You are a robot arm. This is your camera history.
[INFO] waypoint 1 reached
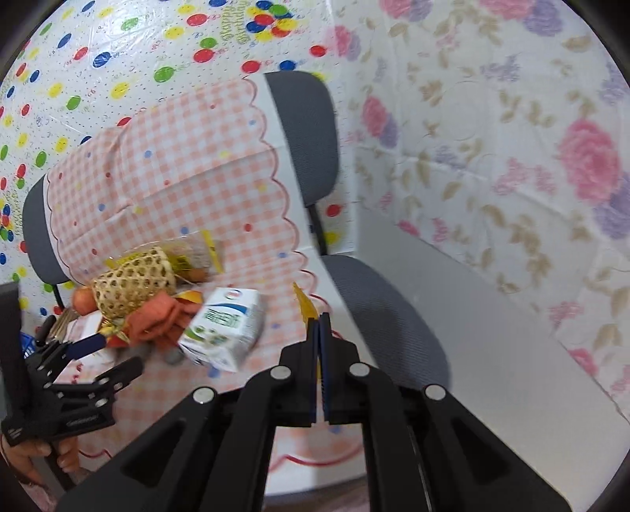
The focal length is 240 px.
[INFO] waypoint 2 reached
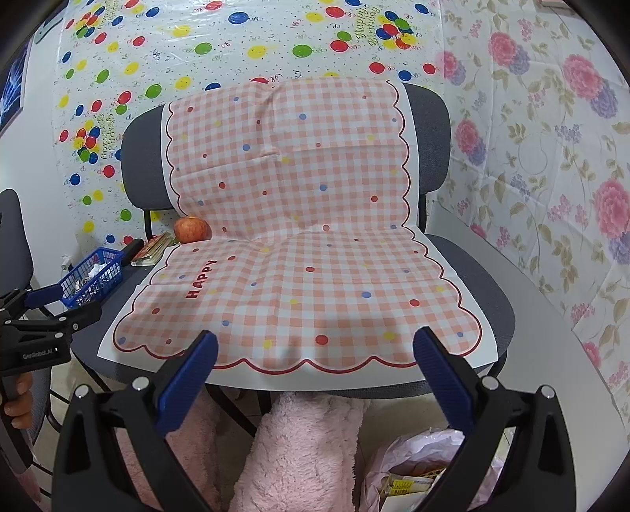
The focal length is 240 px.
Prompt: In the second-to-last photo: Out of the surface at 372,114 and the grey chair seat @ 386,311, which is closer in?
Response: grey chair seat @ 386,311

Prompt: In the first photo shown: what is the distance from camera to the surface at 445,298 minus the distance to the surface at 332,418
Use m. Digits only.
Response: 0.437

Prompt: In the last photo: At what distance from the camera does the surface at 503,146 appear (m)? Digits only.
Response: 0.433

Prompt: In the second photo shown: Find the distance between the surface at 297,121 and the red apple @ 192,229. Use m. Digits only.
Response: 0.333

